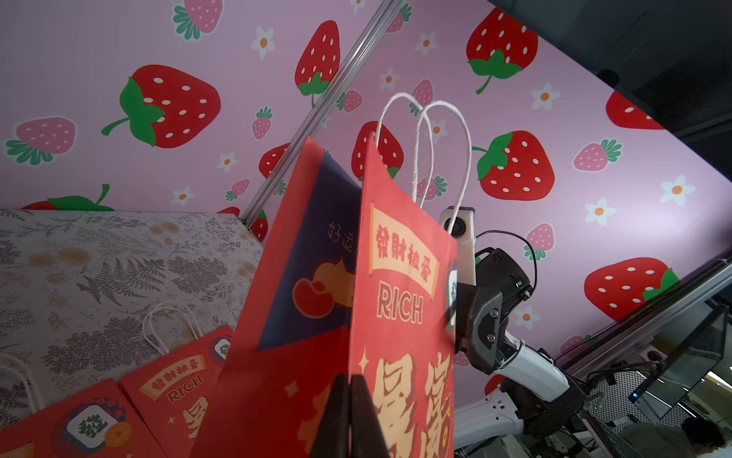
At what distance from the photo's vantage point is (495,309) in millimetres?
253

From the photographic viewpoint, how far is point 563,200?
61.4cm

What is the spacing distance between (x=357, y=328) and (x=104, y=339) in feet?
1.667

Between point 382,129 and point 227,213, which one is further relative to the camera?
point 227,213

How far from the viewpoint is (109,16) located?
0.364 meters

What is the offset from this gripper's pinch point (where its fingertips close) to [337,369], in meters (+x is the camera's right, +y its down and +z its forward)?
(-0.009, 0.002, 0.014)

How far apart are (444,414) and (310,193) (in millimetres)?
175

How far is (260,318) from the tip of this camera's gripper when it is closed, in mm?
46

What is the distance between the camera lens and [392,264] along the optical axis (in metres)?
0.122

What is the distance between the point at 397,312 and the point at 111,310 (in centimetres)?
53.7

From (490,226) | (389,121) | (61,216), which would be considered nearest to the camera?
(61,216)

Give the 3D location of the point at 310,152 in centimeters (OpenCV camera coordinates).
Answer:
(-2.2, -3.7, 11.9)

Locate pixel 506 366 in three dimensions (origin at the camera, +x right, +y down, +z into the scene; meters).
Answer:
(0.199, 0.160, 0.340)

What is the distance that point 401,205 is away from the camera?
0.133 metres

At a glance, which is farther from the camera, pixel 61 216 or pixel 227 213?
pixel 227 213

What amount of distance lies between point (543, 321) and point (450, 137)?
50.8 centimetres

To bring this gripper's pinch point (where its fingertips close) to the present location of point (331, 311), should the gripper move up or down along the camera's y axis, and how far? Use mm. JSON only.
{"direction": "up", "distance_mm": 19}

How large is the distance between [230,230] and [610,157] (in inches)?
39.70

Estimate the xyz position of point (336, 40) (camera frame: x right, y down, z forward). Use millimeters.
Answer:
(-57, -505, 701)

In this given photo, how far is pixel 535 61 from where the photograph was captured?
24.03 inches

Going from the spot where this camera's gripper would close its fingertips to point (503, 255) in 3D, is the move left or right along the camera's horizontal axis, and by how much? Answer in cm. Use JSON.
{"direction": "right", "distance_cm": 19.1}

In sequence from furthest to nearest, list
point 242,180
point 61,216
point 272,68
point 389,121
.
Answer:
point 242,180 > point 389,121 > point 272,68 > point 61,216

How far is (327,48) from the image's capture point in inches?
27.49

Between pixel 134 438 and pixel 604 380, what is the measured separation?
30.64 inches

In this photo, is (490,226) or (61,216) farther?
(490,226)

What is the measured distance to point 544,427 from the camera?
0.424 meters

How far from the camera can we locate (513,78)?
2.068 ft
